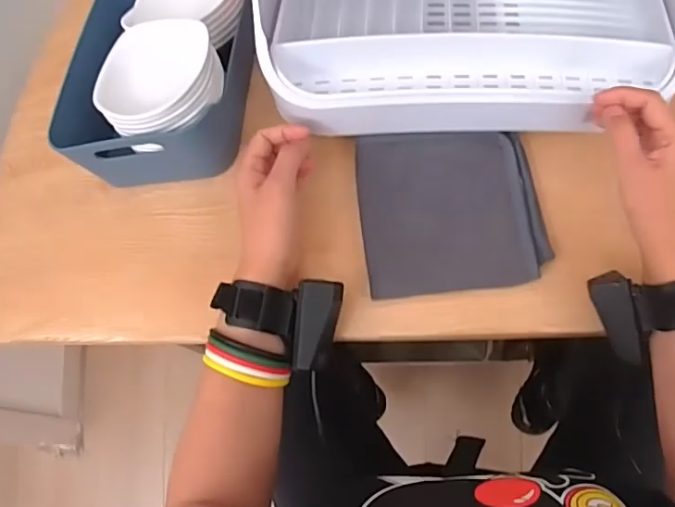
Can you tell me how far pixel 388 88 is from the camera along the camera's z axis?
1.600ft

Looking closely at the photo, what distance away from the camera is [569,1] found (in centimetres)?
50.1

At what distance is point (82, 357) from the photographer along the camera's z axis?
143.5 centimetres

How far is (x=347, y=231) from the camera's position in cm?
48.1

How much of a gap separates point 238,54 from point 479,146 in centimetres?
23.5

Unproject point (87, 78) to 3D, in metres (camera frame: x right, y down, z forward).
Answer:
(-0.239, -0.163, 0.477)

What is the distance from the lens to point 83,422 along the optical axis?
134.7 cm

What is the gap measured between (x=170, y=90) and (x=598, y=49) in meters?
0.37

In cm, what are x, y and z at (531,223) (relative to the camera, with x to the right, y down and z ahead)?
(15.6, -2.6, 44.2)

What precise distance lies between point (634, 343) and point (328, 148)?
30.2 centimetres

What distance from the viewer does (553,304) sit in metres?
0.44

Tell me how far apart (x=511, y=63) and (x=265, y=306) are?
296mm

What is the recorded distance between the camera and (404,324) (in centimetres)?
45.0

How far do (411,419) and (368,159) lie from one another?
818mm

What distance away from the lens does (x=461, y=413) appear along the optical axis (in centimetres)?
117.1

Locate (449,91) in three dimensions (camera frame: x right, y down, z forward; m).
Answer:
(0.092, -0.142, 0.476)

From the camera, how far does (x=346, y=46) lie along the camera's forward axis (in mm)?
499

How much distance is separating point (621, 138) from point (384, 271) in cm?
21.3
